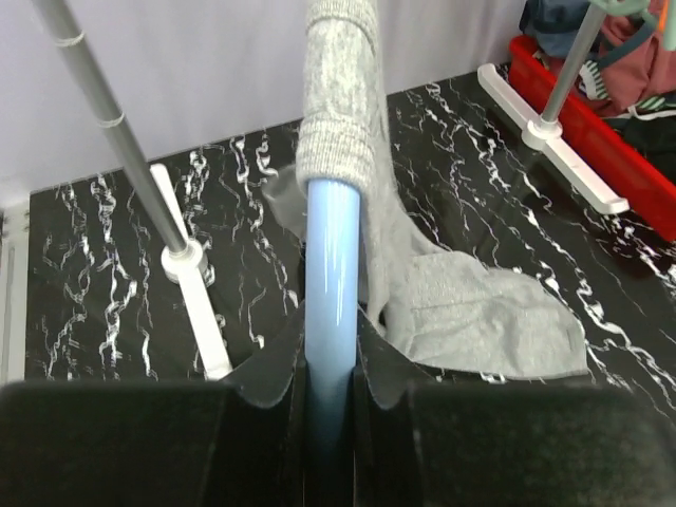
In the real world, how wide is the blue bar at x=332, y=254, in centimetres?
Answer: It's about 1 cm across.
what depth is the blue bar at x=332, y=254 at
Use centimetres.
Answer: 9 cm.
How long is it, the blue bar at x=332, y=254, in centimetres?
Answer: It's 6 cm long.
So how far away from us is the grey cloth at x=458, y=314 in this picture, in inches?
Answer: It's roughly 20 in from the lens.
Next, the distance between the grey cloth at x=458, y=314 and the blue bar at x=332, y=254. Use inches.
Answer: My estimate is 17 in.
